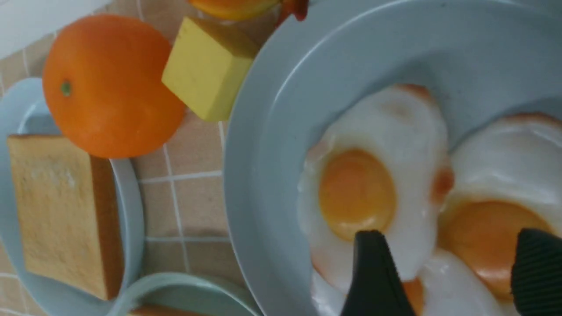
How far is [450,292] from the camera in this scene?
0.501ft

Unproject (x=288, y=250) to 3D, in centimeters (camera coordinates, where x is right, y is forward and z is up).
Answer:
(0.0, 20.7, -4.4)

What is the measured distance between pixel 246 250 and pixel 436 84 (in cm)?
12.0

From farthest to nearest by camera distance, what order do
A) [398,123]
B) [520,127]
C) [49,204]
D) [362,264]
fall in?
1. [49,204]
2. [398,123]
3. [520,127]
4. [362,264]

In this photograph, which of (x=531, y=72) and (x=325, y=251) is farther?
(x=325, y=251)

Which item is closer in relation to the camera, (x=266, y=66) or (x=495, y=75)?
(x=495, y=75)

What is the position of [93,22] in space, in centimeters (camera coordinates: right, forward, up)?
(-9.8, 20.1, 7.2)

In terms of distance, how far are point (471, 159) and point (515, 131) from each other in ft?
0.057

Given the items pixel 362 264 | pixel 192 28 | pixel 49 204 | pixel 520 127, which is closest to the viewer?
pixel 362 264

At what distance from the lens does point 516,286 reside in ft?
0.351

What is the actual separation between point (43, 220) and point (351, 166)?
263mm

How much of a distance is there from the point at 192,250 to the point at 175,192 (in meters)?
0.038

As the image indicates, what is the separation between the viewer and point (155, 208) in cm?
26.6

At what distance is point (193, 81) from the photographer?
18.8 centimetres

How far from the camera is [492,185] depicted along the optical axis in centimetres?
14.7

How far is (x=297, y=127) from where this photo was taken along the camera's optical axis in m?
0.195

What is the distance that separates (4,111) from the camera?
0.319 metres

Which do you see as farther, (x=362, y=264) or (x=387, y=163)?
(x=387, y=163)

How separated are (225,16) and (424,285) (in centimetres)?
13.5

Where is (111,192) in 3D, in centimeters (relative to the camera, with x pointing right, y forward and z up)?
(-12.3, 27.8, -1.9)

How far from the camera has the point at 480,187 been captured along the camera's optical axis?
0.149m

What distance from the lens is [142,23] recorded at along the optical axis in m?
0.215

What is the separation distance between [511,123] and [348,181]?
0.208 ft
